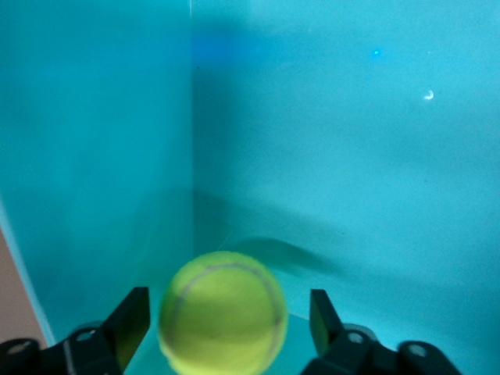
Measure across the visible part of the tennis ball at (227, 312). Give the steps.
Actual size ≈ 6.1 cm
Edge pixels: (160, 312), (287, 312)
Size in the image = 287 - 160 = 127 px
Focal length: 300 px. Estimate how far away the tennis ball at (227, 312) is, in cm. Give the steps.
Distance = focal length × actual size / size in the image = 300 × 6.1 / 127 = 14.4 cm
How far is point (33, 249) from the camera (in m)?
0.11
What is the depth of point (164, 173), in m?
0.16
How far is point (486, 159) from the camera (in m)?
0.12
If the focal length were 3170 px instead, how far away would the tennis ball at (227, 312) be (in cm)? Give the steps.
Distance = focal length × actual size / size in the image = 3170 × 6.1 / 127 = 152.3 cm
